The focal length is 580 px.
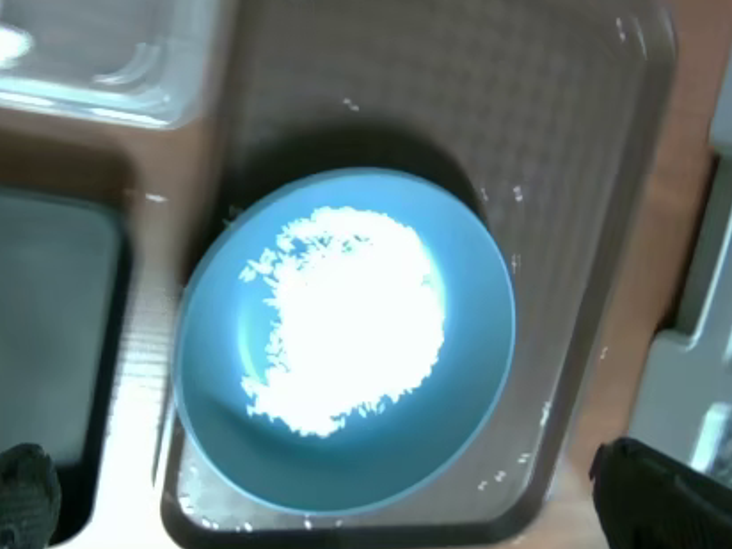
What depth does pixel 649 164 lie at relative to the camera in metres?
0.44

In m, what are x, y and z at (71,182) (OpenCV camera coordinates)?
(-0.156, -0.049, 0.293)

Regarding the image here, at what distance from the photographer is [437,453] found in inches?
15.27

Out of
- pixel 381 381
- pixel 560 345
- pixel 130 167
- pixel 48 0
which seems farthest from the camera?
pixel 560 345

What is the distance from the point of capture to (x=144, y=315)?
0.32 m

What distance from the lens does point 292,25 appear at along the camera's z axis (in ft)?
1.04

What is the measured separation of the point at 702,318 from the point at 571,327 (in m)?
0.10

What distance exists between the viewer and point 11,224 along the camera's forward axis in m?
0.28

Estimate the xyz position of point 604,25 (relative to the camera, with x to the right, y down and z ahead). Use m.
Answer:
(0.158, -0.166, 0.393)

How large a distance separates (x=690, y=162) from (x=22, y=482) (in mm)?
491

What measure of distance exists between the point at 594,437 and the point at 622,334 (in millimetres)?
89

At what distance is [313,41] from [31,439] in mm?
278

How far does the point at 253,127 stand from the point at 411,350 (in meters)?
0.18

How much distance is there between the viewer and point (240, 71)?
312mm

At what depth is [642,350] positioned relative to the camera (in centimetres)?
48.4

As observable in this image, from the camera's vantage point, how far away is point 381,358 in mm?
383

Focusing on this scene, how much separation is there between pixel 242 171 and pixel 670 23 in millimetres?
322

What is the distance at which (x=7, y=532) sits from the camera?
7.9 centimetres

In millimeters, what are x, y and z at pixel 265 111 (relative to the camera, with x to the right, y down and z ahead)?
(-57, -92, 322)

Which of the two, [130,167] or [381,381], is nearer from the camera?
[130,167]

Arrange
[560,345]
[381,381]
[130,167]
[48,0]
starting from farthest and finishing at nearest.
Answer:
[560,345], [381,381], [130,167], [48,0]

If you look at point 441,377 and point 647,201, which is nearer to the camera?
point 441,377

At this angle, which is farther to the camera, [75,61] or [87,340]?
[87,340]
